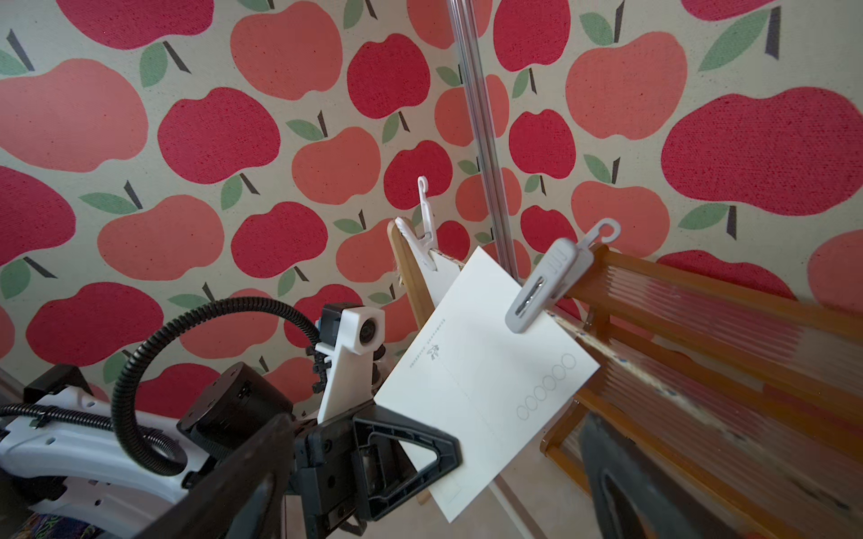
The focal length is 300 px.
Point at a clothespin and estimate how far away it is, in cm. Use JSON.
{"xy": [567, 261], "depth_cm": 14.8}
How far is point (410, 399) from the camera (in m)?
0.219
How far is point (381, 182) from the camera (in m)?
0.707
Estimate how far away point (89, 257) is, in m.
0.531
